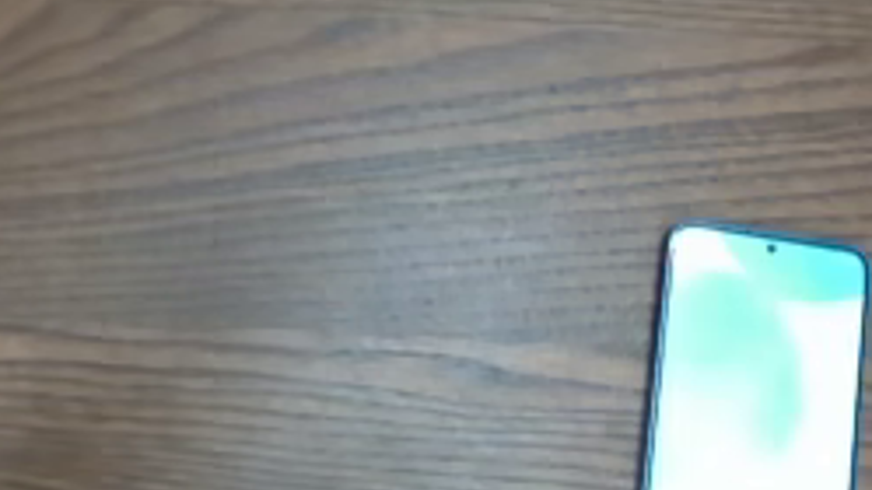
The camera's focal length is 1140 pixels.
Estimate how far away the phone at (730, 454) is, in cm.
40.7
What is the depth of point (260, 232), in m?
0.409
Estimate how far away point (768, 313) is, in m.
0.409
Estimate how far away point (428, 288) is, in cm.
41.0
